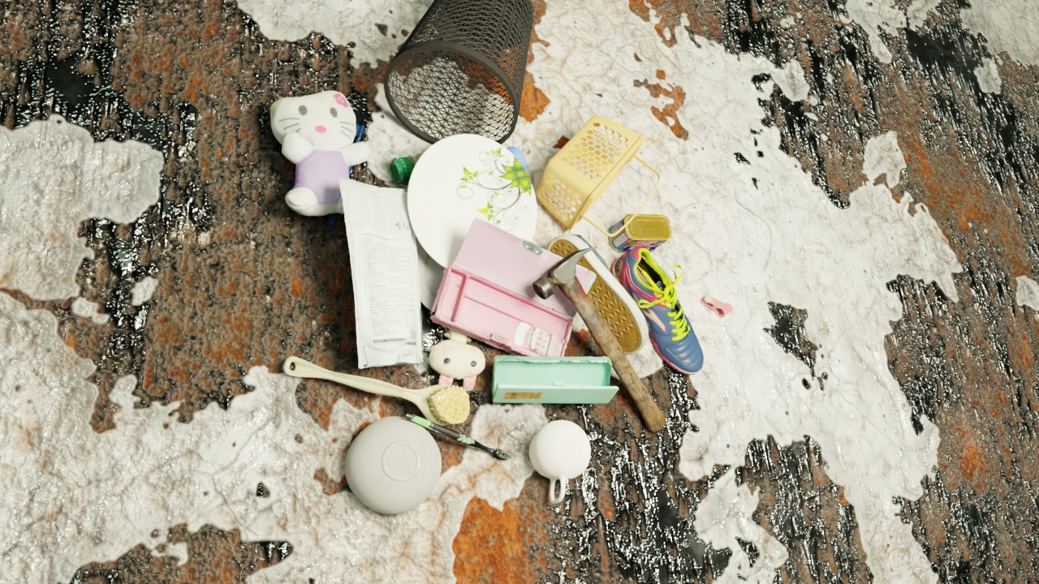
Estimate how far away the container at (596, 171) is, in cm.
128.4
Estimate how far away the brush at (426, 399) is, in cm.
106.6
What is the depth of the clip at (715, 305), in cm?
135.8
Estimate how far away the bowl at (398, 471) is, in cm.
103.7
